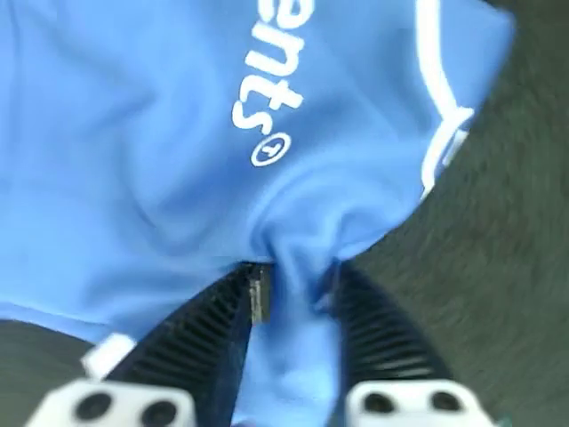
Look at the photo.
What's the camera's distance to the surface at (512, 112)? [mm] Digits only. 152
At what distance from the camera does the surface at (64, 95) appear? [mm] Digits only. 127
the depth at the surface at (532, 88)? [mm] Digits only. 149
